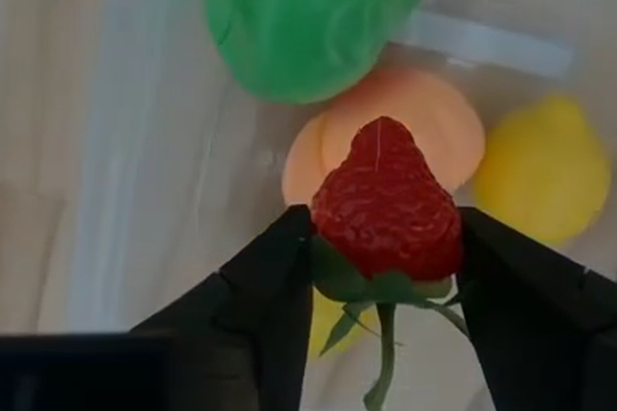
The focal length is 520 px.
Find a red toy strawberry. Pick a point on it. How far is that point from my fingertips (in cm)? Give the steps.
Where the fingertips would meet: at (386, 235), depth ≈ 11.0 cm
Red toy strawberry: at (383, 209), depth ≈ 8.9 cm
Forward = object depth - fingertip depth = 8.9 - 11.0 = -2.1 cm
Right of the fingertips ≈ -0.2 cm
Down from the fingertips ≈ -0.8 cm
Total distance = √(forward² + right² + down²) = √((-2.1)² + (-0.2)² + (-0.8)²) = 2.3 cm
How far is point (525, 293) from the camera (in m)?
0.073
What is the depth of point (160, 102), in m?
0.171
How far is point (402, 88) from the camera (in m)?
0.151
